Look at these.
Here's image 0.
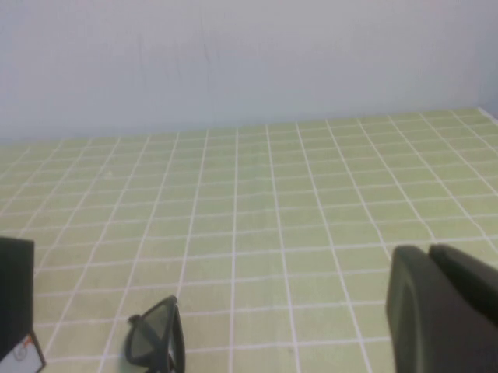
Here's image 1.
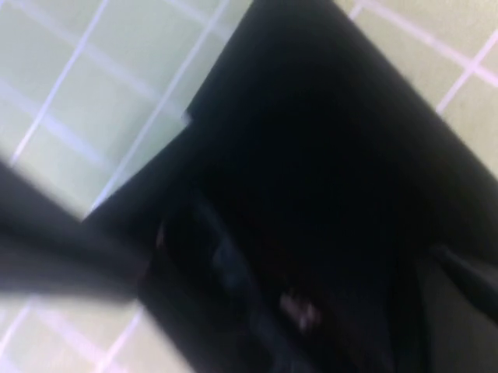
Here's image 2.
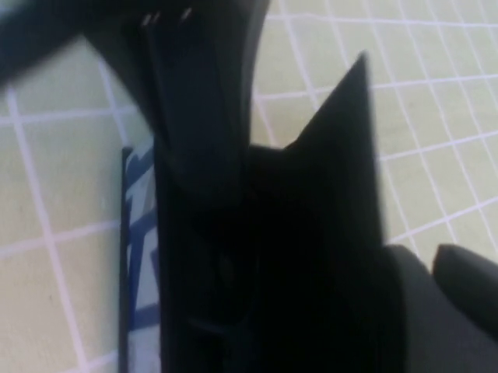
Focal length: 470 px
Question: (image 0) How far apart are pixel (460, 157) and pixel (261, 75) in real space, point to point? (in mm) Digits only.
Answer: 335

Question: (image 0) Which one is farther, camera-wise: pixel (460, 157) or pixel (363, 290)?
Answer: pixel (460, 157)

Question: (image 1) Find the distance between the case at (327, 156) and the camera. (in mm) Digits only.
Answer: 192

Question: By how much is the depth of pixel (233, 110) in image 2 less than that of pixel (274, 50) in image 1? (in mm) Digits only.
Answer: 58

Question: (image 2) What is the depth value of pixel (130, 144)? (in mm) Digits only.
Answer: 222

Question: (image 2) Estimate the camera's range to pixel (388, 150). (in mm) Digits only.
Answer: 336

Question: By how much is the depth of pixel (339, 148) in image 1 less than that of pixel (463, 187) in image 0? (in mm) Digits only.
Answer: 394

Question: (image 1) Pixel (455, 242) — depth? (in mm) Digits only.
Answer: 182

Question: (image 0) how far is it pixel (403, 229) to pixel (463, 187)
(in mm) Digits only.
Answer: 132

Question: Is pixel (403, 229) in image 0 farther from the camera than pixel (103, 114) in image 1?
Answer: yes

